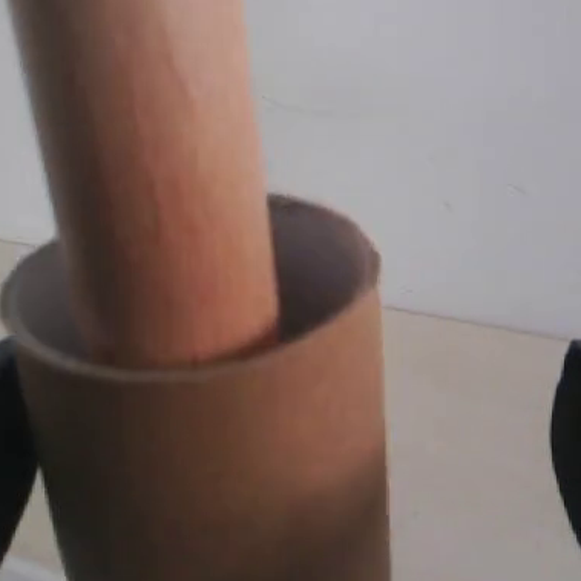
(1) From this vantage point, how far off is the cardboard tube @ (221, 474)?
(1) 125 millimetres (2) 182 millimetres (3) 266 millimetres (4) 85 millimetres
Solution: (4) 85 millimetres
(2) The cardboard tube @ (221, 474), left or right of the fingertips, and how much?
Solution: left by 10 millimetres
